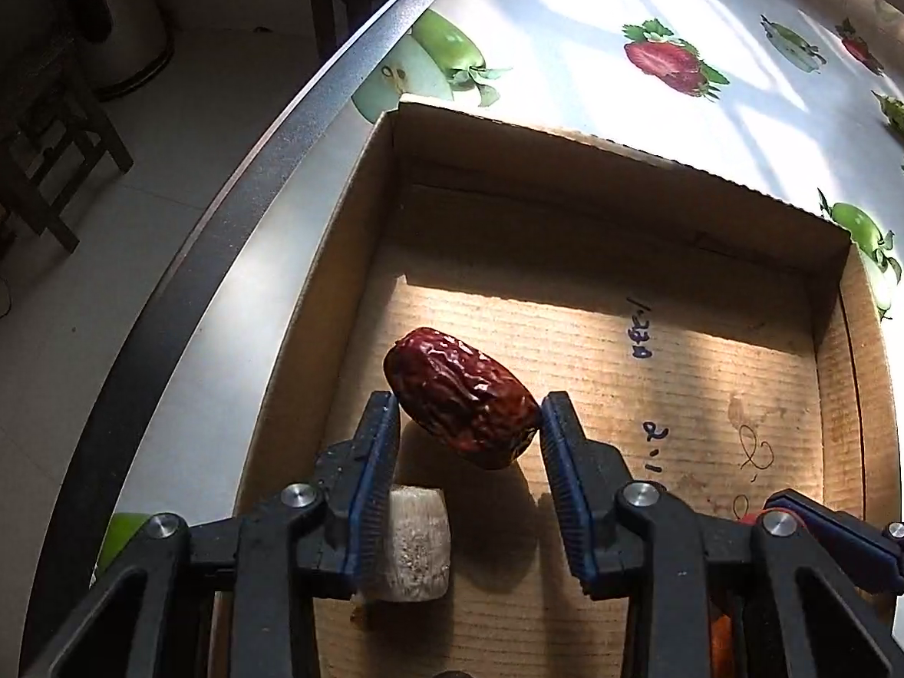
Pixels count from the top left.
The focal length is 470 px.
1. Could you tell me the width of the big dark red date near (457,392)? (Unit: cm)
Approximately 2.5 cm.
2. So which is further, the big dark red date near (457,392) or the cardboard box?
The cardboard box.
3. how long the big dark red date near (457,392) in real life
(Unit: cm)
Approximately 4.3 cm.
